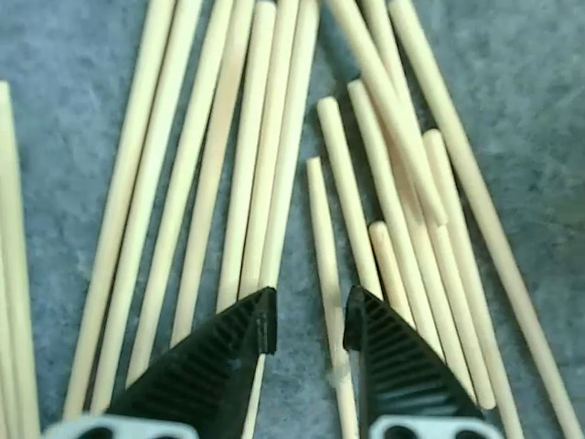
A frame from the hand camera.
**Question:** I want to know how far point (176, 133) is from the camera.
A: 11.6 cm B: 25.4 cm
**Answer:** A

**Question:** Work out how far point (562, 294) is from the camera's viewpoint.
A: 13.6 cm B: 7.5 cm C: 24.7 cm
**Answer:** A

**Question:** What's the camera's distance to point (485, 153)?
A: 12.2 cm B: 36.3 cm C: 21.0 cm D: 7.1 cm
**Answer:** A

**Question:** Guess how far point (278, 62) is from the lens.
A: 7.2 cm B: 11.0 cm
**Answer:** B

